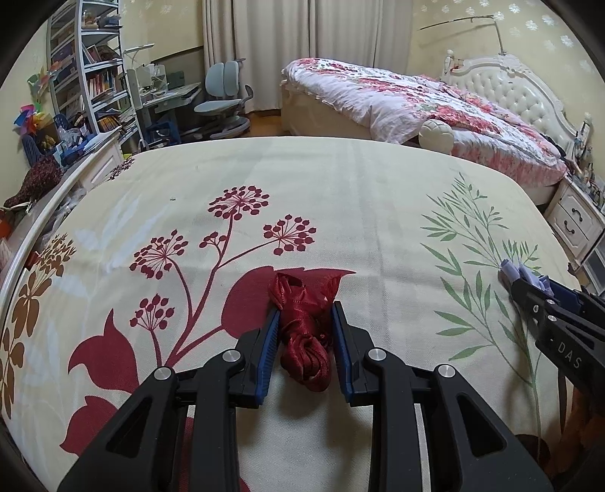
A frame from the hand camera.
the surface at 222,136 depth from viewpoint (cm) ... 186.4
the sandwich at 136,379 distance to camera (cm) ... Not in frame.
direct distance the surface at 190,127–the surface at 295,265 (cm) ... 277.2
